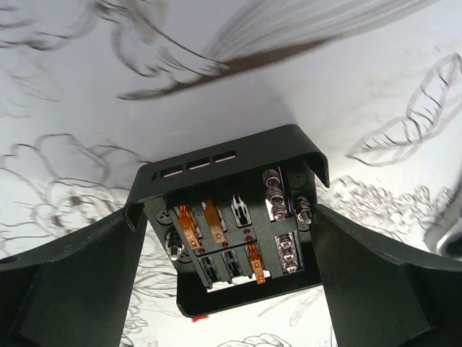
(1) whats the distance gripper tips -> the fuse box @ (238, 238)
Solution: I'd put it at 2.0 cm.
